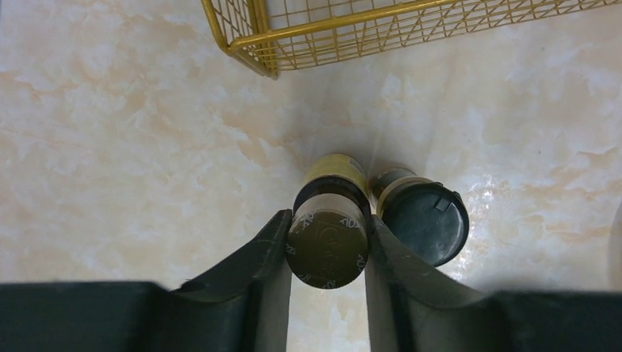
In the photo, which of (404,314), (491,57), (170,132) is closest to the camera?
(404,314)

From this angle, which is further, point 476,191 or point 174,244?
point 174,244

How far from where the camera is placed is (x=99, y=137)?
0.917 ft

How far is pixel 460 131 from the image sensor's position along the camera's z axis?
0.250 meters

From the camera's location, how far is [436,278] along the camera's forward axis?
0.080 metres

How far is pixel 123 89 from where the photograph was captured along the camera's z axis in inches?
10.71

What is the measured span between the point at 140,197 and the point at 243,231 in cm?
8.6

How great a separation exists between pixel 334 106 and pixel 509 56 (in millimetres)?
129

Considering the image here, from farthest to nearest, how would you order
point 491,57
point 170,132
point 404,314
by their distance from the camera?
point 170,132
point 491,57
point 404,314

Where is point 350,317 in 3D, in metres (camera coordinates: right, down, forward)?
(0.032, 0.114, 0.278)

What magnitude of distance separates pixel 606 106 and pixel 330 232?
0.248 meters

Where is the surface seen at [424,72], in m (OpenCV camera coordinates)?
(0.082, -0.075, 0.247)

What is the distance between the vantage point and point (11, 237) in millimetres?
300

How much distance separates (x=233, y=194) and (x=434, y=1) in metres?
0.197

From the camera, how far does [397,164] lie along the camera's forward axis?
0.258 metres

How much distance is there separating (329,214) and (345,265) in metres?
0.018

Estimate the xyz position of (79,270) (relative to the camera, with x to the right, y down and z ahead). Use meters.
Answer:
(-0.193, 0.079, 0.298)

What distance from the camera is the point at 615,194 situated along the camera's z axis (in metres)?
0.244

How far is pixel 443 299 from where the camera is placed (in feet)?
0.211

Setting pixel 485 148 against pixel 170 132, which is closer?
pixel 485 148

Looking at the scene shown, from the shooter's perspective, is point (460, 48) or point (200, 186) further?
point (200, 186)

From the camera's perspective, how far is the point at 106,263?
0.294 meters

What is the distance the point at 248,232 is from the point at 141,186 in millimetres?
92
